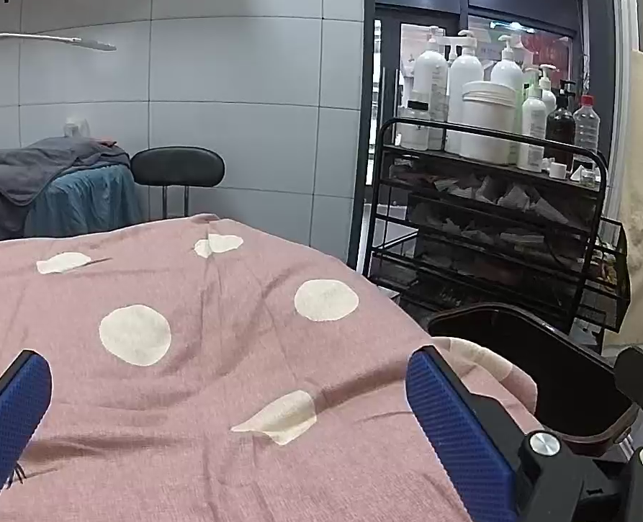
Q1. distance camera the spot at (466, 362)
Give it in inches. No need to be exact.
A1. That's 14 inches.

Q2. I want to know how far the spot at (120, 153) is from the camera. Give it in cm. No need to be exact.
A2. Approximately 129 centimeters.

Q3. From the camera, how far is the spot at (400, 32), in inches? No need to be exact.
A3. 156 inches, roughly.

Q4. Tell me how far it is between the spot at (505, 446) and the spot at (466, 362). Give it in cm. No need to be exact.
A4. Approximately 28 centimeters.

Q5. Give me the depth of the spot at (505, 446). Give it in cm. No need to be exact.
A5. Maybe 8 centimeters.

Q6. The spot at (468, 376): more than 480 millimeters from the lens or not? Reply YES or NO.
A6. NO

